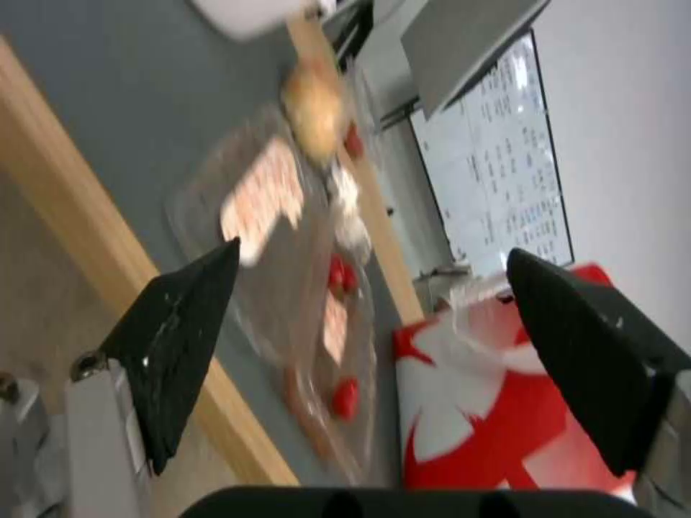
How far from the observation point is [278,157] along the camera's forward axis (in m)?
0.328

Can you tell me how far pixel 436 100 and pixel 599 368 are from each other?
1799mm

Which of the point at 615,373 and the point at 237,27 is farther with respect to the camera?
the point at 237,27

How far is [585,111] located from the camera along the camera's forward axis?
2.409 m

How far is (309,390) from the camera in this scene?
0.263 meters

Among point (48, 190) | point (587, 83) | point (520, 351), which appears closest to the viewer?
point (48, 190)

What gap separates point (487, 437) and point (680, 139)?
9.994 ft

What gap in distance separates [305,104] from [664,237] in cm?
336.4

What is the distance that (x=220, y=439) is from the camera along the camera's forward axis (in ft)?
0.692

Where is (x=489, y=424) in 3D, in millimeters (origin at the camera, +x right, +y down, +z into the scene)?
(158, 135, 379)

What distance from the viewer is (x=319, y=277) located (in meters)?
0.339

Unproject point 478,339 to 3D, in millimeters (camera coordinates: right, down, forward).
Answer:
(162, 73, 421)

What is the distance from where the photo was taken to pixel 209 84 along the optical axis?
27.0 centimetres

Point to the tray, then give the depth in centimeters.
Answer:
(303,303), 30.7 centimeters

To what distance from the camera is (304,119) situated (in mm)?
382

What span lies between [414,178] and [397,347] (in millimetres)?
2760

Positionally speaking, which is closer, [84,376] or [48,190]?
[84,376]

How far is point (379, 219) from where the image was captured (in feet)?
2.425
